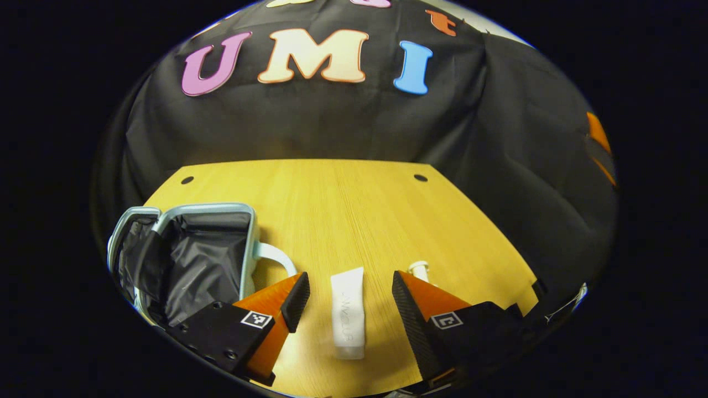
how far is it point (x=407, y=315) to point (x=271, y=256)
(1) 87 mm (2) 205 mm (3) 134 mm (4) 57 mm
(2) 205 mm
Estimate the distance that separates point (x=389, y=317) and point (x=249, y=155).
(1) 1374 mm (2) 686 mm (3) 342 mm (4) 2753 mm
(2) 686 mm
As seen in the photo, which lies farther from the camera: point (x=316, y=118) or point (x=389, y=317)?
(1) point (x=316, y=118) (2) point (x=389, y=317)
(1) point (x=316, y=118)
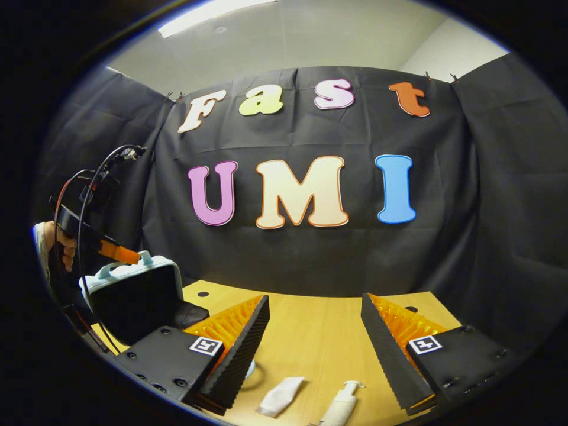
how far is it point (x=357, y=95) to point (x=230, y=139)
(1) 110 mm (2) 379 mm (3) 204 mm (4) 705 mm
(4) 705 mm
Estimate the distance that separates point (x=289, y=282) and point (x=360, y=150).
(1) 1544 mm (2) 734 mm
(2) 734 mm
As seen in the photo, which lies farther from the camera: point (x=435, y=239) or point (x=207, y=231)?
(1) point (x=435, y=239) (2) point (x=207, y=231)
(2) point (x=207, y=231)
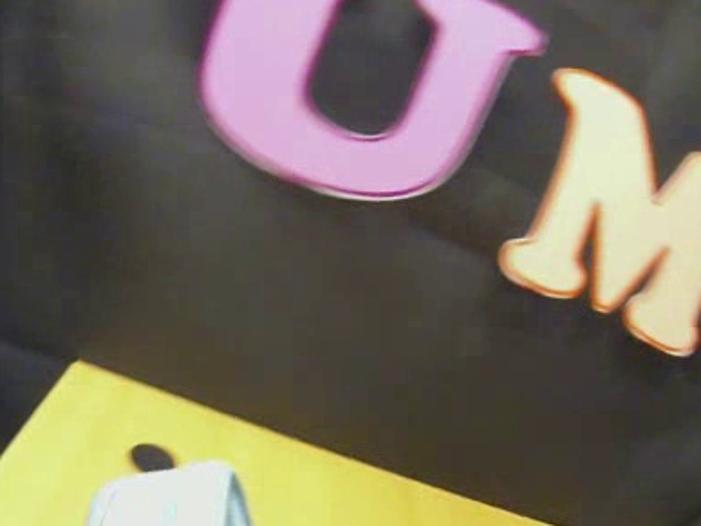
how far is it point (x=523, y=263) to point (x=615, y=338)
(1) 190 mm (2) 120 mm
(1) 190 mm
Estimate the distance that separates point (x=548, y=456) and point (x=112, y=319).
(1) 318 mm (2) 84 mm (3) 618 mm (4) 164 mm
(3) 618 mm
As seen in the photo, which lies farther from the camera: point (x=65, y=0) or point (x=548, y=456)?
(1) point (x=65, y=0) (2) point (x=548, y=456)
(2) point (x=548, y=456)
